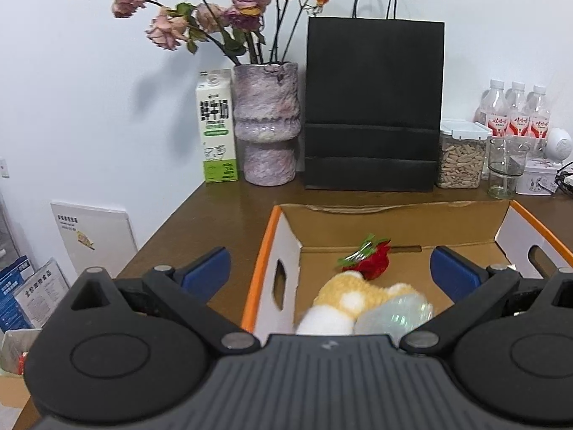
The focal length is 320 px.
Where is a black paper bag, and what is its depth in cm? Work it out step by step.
Position in the image: (374, 78)
Opposite edges: (306, 79), (442, 84)
Size in the image = √((442 - 306)² + (84 - 79)²) = 136 px
Physical size ≈ 24.7 cm
Depth = focal length × physical size / size in the image = 320 × 24.7 / 136 = 58.1 cm
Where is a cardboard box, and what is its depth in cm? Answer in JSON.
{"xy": [304, 239], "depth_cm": 40.4}
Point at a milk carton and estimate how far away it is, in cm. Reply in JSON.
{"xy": [212, 91], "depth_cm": 57.5}
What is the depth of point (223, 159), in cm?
62.3
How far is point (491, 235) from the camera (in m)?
0.411
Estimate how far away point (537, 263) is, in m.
0.313
